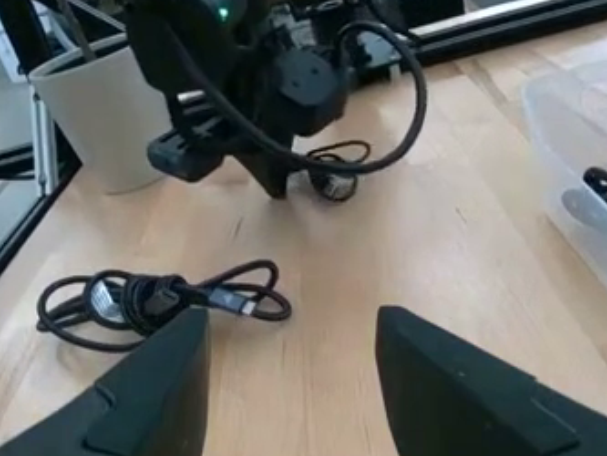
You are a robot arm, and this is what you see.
Input: what is distance of the surface at column 195, row 340 to the camera
Output: 8.6 cm.
Input: The surface at column 329, row 30 closer than 30 cm to the lens? (yes/no)
Output: No.
Input: what is distance of the surface at column 75, row 126 to the camera
Output: 58.8 cm.
Input: What's the distance to the surface at column 201, row 201 from the camera position?
Output: 55.3 cm.
